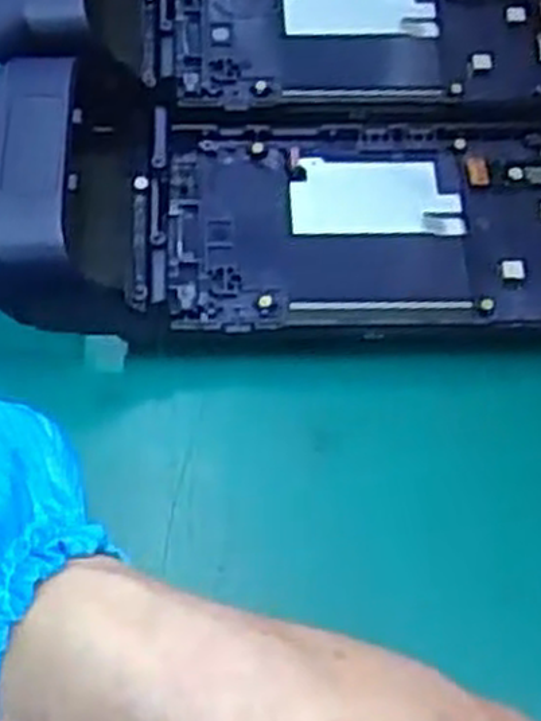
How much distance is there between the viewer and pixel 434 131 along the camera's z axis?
14.73 inches

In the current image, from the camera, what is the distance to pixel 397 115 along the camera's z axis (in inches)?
14.91

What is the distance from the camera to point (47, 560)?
9.47 inches

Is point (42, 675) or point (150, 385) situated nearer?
point (42, 675)

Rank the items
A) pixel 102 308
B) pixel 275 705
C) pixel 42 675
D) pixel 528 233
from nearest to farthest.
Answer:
pixel 275 705
pixel 42 675
pixel 102 308
pixel 528 233

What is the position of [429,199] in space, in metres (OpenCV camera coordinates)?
(0.053, -0.054, 0.363)

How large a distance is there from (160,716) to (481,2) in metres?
0.30

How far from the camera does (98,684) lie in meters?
0.23

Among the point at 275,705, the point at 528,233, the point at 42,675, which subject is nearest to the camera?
the point at 275,705

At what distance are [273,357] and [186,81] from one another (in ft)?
0.35

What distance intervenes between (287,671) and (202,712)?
0.061 feet

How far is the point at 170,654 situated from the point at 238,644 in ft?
0.05

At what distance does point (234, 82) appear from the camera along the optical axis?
381 mm

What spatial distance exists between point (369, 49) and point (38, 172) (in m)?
0.15

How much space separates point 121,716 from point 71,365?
0.499 ft

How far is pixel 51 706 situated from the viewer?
0.23m

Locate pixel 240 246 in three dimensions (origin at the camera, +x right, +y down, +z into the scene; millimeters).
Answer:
(-10, -37, 348)

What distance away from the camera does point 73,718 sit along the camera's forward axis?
0.749ft

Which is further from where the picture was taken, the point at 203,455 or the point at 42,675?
the point at 203,455

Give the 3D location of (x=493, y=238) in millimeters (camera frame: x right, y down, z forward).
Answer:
(73, -40, 357)

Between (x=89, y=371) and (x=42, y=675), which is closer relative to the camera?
(x=42, y=675)

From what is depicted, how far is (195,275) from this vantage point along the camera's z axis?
13.51 inches

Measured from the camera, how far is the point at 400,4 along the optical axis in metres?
0.41
